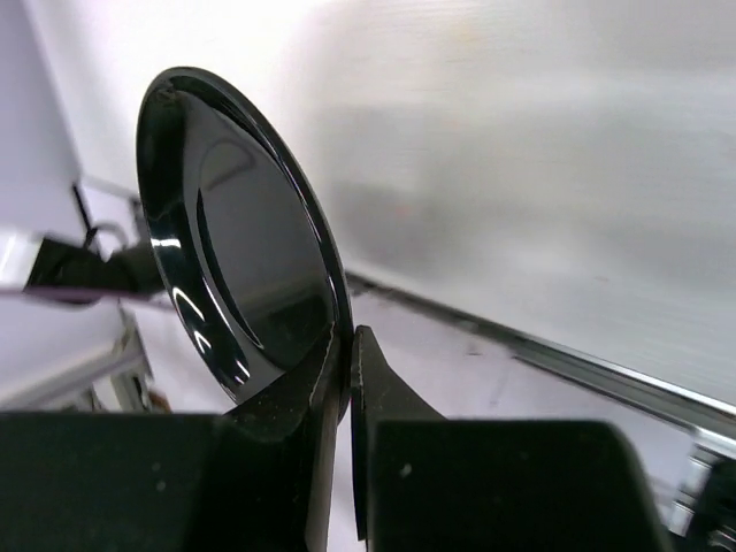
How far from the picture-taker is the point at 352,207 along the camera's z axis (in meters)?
0.288

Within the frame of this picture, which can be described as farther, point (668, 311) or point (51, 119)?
point (51, 119)

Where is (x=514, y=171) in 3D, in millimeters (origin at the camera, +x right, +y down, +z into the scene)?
(67, -51, 205)

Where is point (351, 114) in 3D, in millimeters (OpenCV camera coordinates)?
(-10, -97, 259)

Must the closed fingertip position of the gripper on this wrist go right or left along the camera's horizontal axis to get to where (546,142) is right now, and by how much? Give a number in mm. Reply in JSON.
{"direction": "right", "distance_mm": 82}

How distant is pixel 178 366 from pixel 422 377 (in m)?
0.521

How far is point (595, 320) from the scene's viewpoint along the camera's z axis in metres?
0.205

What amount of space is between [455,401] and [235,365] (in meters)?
0.143

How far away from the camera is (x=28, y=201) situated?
0.665m

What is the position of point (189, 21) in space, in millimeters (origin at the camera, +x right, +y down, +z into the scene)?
(-134, -196, 333)

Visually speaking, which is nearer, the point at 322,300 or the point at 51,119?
the point at 322,300

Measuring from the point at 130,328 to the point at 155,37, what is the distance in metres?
0.583

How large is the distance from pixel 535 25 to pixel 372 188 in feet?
0.400

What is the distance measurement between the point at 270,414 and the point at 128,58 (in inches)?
18.47

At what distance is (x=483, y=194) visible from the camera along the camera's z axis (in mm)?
220

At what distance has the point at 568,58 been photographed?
17.2cm

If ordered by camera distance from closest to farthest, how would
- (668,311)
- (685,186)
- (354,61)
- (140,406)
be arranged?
(685,186)
(668,311)
(354,61)
(140,406)

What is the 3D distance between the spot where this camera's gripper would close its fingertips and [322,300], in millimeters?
25

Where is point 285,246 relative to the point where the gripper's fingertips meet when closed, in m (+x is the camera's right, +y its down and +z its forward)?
(-0.026, -0.031, 0.025)

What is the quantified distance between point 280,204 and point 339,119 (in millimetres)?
123

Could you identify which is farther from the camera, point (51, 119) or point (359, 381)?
point (51, 119)

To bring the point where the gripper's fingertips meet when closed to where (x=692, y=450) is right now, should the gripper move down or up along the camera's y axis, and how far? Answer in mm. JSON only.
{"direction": "down", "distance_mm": 57}

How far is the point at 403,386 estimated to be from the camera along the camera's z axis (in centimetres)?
9.2

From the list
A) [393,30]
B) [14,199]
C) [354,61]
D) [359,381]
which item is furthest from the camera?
[14,199]

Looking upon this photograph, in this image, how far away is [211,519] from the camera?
3.0 centimetres

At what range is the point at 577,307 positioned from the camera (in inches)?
8.21

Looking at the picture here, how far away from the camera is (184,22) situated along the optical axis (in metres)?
0.337
